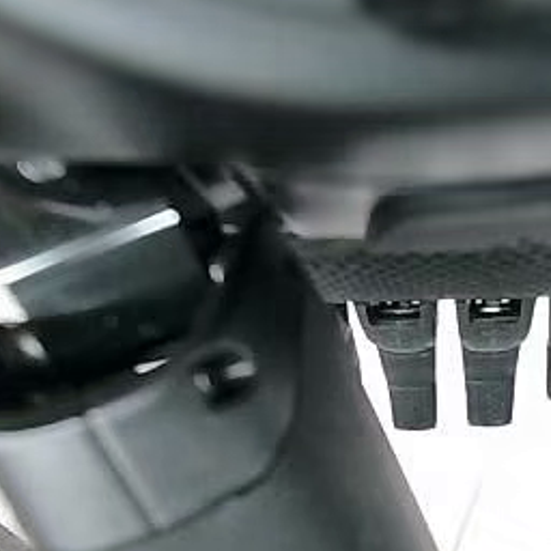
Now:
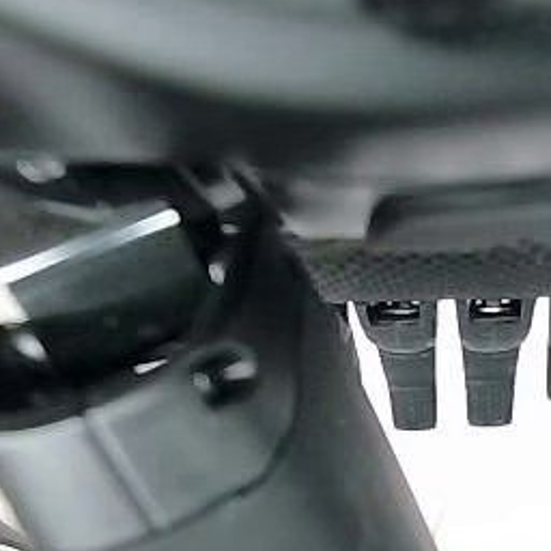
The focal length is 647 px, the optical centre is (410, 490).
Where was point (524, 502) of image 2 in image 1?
[544, 514]
